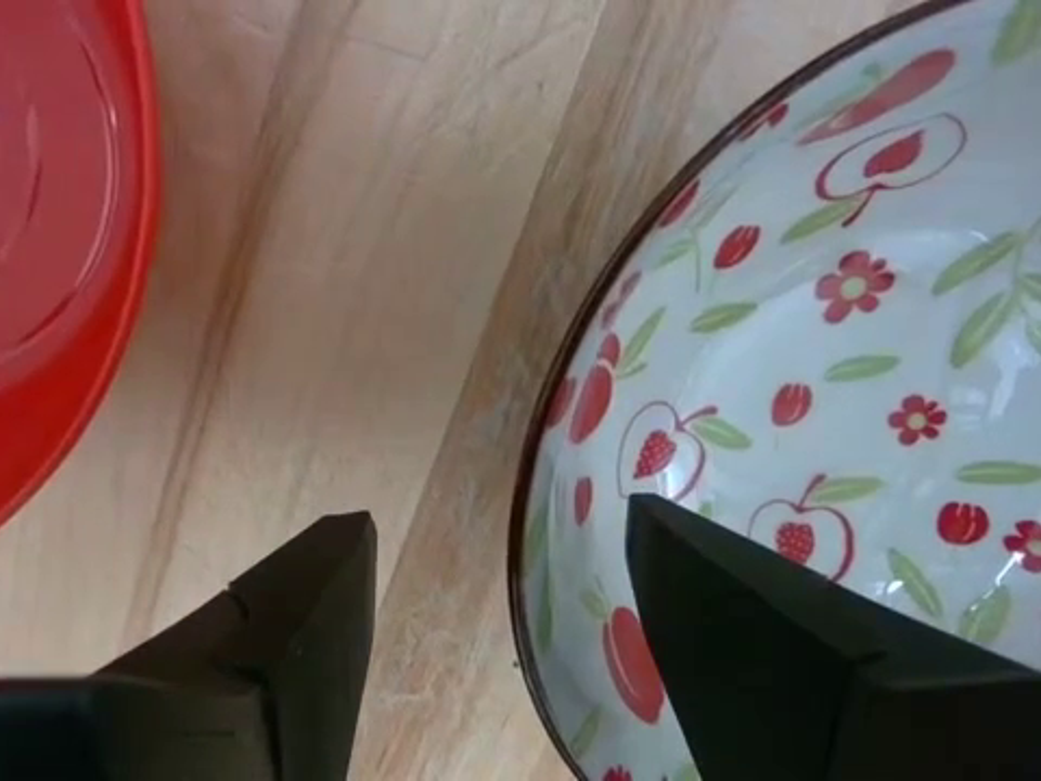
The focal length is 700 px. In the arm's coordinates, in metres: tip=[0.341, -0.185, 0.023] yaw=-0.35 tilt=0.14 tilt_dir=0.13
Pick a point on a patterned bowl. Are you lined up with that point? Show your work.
Patterned bowl: at (838, 369)
Going straight down, the gripper lands at: (466, 458)
Gap right in the image ≈ 0.060 m
Gap up in the image ≈ 0.021 m
Image right, in the arm's axes = (cos(yaw), sin(yaw)) = (cos(-0.35), sin(-0.35)) = (0.939, -0.343)
Image up, in the arm's axes = (-sin(yaw), cos(yaw)) = (0.343, 0.939)
Move = gap right · image right + gap up · image up = 0.060 · (0.939, -0.343) + 0.021 · (0.343, 0.939) = (0.064, -0.001) m
Target = tip + move = (0.341, -0.185) + (0.064, -0.001) = (0.405, -0.186) m
Length of the move = √(0.064² + (-0.001)²) = 0.064 m
Lined up (within 0.02 m)? 0.064 ≥ 0.02, so no
